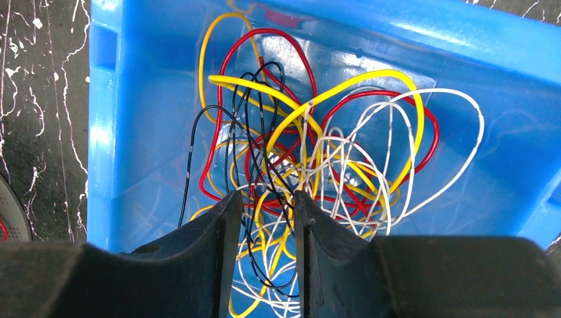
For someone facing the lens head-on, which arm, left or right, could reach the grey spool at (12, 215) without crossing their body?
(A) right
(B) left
(A)
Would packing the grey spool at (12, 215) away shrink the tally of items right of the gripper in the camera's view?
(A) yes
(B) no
(B)
